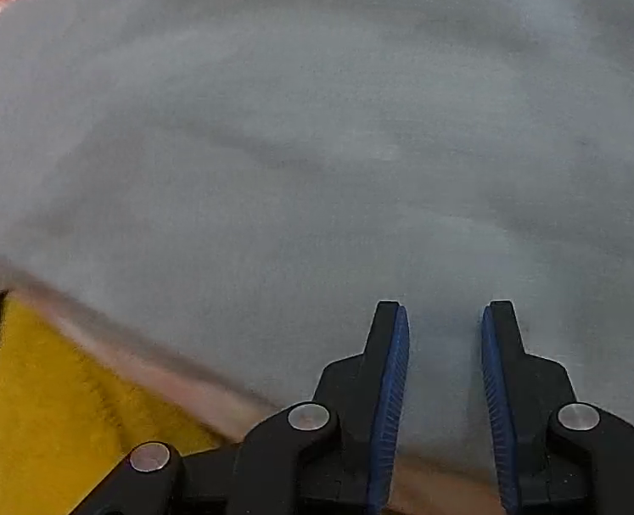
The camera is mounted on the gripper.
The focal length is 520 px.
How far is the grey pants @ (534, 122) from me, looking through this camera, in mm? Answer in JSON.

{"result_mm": 125}

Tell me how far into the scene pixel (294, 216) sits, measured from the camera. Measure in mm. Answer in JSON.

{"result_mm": 155}

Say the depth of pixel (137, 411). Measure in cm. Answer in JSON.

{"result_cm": 27.9}

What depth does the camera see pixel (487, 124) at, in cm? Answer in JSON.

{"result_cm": 13.2}

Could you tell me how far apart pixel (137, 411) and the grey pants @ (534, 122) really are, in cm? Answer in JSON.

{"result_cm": 25.5}

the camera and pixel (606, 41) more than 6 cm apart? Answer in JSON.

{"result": true}

